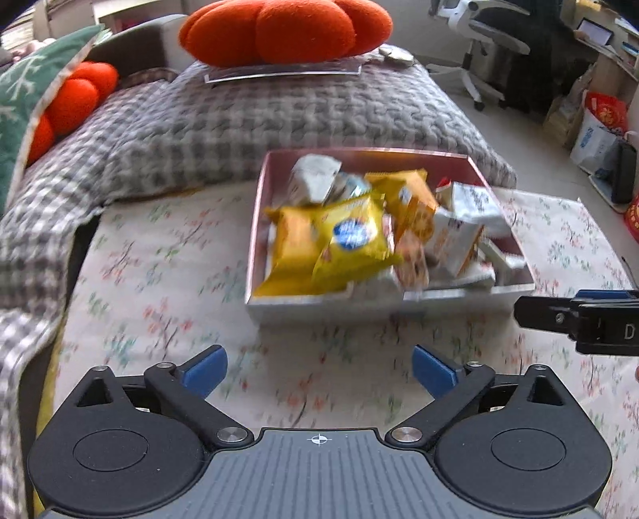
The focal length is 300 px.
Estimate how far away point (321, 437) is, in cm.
6.1
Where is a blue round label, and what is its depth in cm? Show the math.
Position in the image: (351, 233)
Endpoints: (336, 240), (366, 227)
Apparent size = sqrt((366 - 336)**2 + (240 - 227)**2) = 33 px
Real size ~ 2.2 cm
Depth = focal length * real size / apparent size = 300 * 2.2 / 33 = 20.0 cm
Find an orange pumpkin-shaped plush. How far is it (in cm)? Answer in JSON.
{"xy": [227, 33], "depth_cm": 29.5}
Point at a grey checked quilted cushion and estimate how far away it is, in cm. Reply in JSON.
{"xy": [200, 134], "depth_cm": 31.0}
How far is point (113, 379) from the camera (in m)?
0.08
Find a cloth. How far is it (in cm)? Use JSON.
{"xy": [158, 292], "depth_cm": 25.9}
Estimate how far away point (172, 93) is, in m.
0.38
